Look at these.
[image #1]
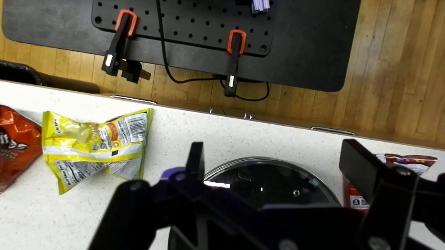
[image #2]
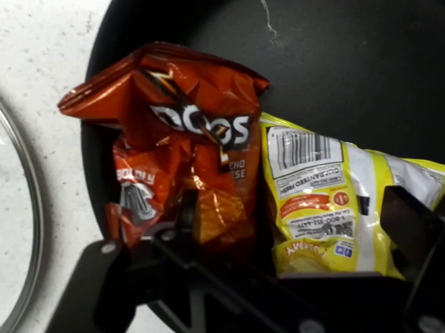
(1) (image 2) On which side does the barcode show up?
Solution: right
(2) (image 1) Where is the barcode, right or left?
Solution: left
